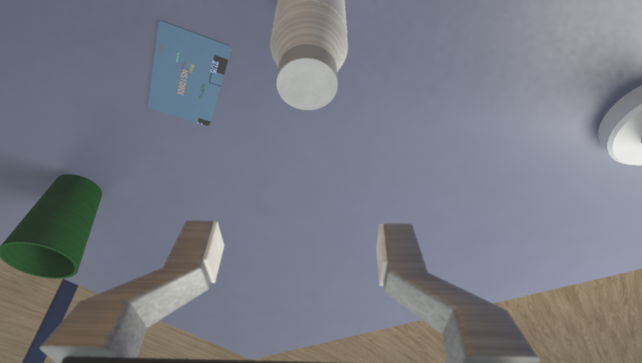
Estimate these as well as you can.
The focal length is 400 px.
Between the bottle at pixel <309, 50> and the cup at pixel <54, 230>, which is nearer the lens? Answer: the bottle
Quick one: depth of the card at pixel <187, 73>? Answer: 12.7 inches
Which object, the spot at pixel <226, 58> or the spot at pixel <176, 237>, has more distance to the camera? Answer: the spot at pixel <176, 237>
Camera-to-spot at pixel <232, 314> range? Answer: 26.4 inches
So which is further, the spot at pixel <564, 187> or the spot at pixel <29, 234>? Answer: the spot at pixel <564, 187>
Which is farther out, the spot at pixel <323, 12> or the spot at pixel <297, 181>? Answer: the spot at pixel <297, 181>
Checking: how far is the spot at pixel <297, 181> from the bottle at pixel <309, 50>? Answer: 9.4 inches
